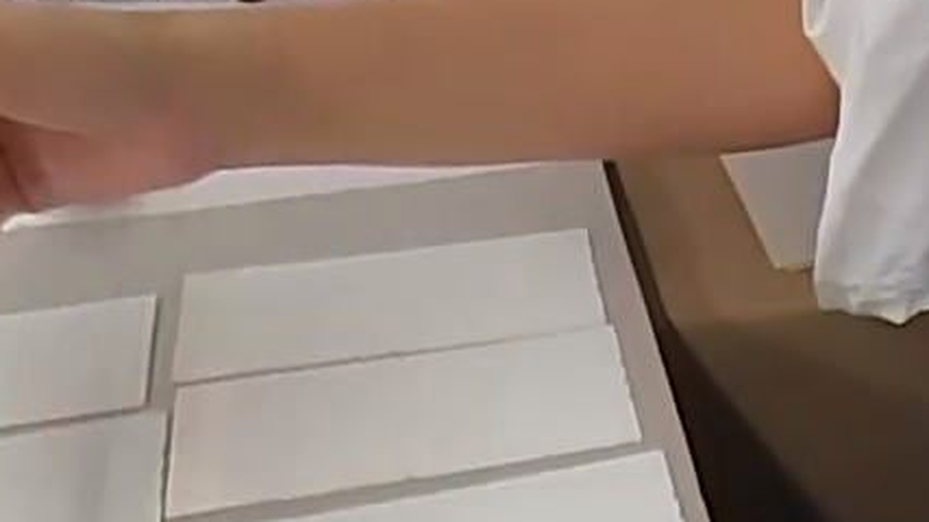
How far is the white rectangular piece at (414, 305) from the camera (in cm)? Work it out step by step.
Opposite edges: (177, 331), (595, 274)
Physical size ~ 15.5 cm
Apparent size = sqrt((595 - 177)**2 + (331 - 274)**2) = 422 px
Focal length ~ 1250 px
Distance from the camera = focal length * physical size / apparent size = 1250 * 15.5 / 422 = 45.9 cm
